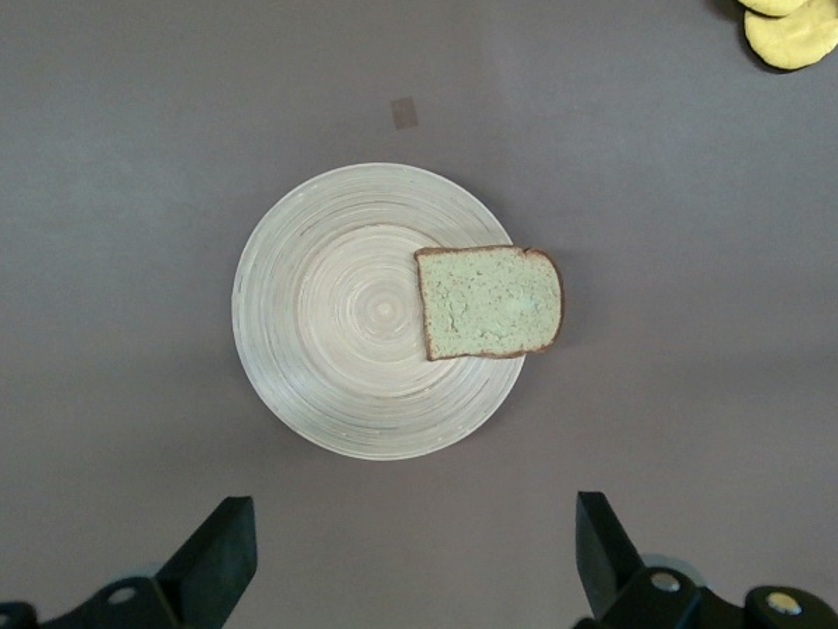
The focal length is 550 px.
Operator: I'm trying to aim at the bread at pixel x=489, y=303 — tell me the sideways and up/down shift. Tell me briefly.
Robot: The offset is 4.6 cm to the right and 2.6 cm up.
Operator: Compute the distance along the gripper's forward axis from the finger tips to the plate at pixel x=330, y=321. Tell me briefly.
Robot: 41.3 cm or so.
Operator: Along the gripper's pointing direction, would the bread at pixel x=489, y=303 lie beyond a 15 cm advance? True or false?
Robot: True
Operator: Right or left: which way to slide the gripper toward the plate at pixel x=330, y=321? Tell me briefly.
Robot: Left.
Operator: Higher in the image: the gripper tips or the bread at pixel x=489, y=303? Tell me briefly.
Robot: The bread at pixel x=489, y=303 is higher in the image.
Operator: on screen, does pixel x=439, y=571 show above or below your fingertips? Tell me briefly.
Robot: In the image, pixel x=439, y=571 is below the fingertips.
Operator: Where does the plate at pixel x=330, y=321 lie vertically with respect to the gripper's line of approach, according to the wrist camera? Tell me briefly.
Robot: Roughly 0.2 cm up.
